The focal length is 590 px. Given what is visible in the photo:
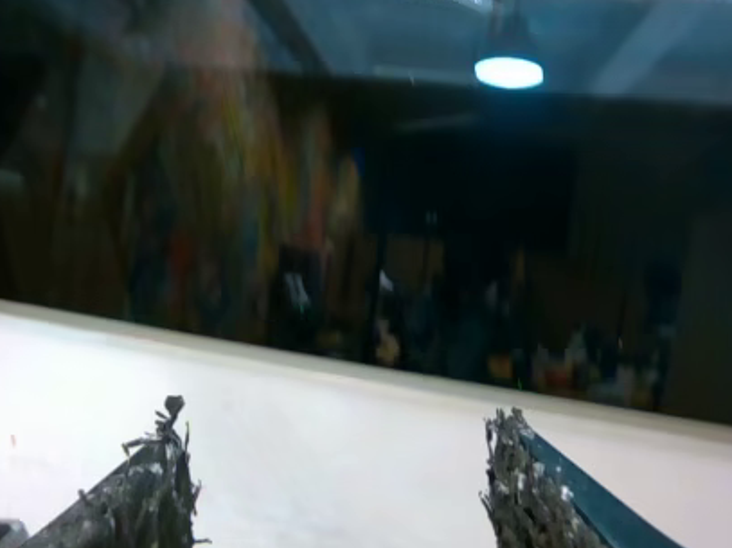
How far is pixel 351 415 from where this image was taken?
84.4cm

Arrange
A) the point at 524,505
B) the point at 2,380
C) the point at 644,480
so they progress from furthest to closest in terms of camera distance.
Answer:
the point at 2,380, the point at 644,480, the point at 524,505

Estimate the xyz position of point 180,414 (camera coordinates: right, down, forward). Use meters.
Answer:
(-0.284, 0.214, 0.877)

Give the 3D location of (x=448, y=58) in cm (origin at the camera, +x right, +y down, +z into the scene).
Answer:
(11.9, -31.5, 85.5)

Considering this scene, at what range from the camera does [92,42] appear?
952 mm

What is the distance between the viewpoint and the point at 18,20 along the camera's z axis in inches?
38.36

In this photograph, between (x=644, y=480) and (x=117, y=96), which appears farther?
(x=117, y=96)

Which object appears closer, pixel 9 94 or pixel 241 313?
pixel 241 313

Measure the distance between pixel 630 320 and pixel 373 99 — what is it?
1.582 feet

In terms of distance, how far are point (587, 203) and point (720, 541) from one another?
1.553 ft

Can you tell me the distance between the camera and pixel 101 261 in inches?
37.29

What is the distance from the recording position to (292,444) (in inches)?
33.67

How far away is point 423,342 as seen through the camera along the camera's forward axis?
864 millimetres

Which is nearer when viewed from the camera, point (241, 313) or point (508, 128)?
point (508, 128)

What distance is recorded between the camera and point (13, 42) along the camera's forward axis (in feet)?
3.206

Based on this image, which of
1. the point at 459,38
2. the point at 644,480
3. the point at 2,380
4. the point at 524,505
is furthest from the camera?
the point at 2,380

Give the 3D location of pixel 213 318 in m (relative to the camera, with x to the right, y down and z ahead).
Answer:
(-0.244, 0.071, 0.916)

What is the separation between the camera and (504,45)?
0.841m

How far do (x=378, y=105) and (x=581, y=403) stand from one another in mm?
517

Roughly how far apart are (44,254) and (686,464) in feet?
3.363

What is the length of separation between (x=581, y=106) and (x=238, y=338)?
0.608m

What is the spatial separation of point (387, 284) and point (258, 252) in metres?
0.209

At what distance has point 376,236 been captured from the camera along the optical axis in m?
0.876
